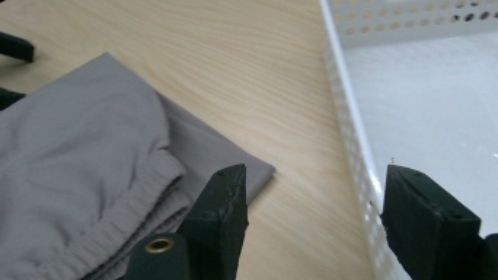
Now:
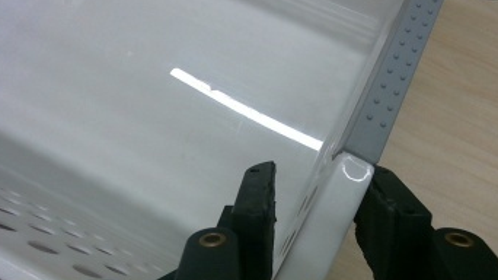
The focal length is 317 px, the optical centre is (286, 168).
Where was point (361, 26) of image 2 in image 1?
[391, 42]
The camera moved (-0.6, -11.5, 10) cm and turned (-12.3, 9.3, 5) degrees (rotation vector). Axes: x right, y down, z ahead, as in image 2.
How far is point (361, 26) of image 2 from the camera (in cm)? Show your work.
Same point in image 1: (391, 42)
Lens distortion: small
With the camera's turn undone = (391, 42) rotated by (12.3, -9.3, -5) degrees = (330, -46)
Parallax in y = -46 - 26 = -72 px
Pixels from centre = -46 - 168 = -214 px
Depth = (focal length × move down - pixels from centre × move ahead) / parallax = (317 × (-11.5) - (-214) × 10) / (-72) = (-3645.5 - (-2140)) / (-72) = -1505.5 / (-72) = 20.9 cm
